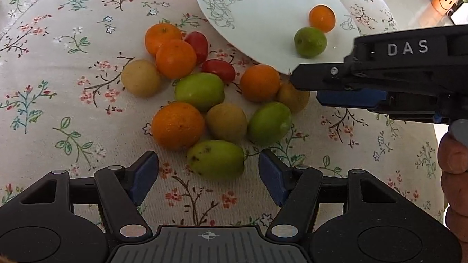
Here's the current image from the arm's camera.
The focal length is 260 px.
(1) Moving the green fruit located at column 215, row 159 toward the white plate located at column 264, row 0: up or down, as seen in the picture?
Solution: up
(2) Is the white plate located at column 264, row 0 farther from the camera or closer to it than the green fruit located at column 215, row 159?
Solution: farther
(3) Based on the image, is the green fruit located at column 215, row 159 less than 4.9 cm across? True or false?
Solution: true
